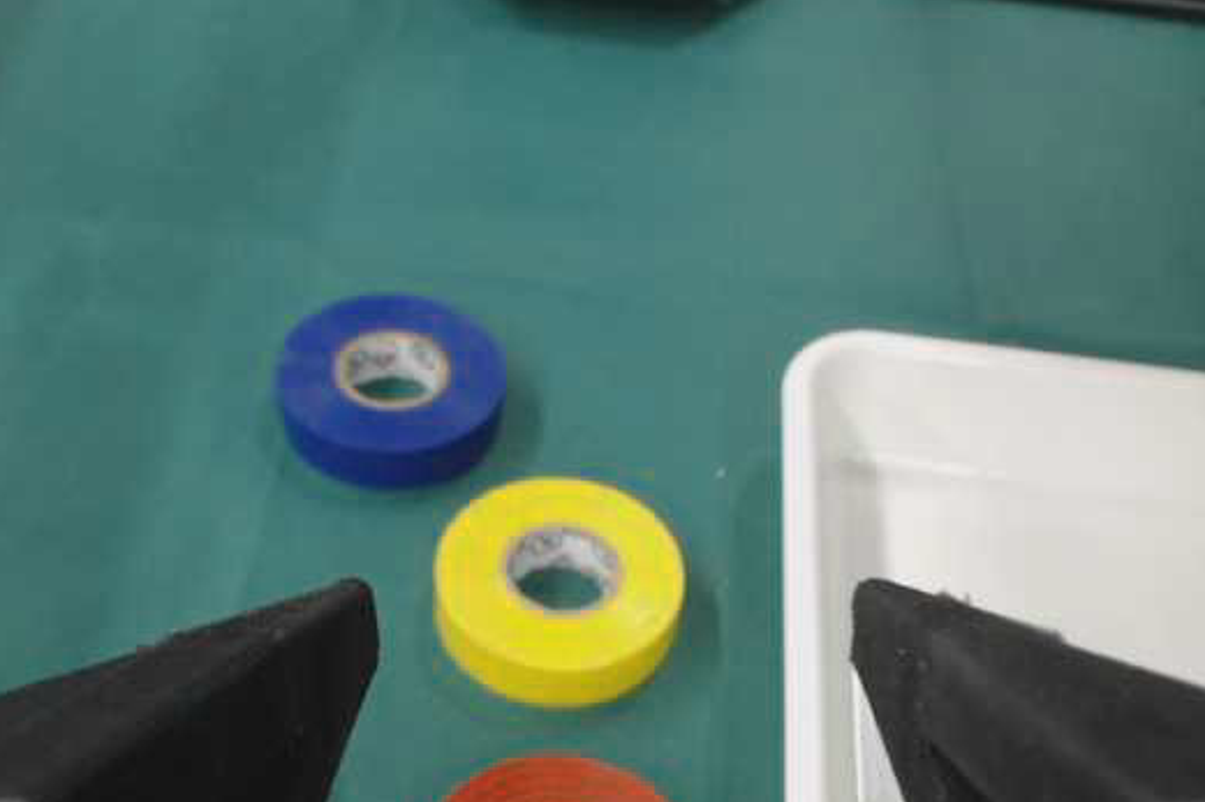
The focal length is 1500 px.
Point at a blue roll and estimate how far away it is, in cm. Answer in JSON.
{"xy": [389, 384], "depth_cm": 51.1}
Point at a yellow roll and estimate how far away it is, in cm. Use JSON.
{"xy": [544, 657], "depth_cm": 42.7}
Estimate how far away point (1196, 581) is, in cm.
50.1
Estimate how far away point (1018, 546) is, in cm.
50.1
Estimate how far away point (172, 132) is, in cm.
59.1
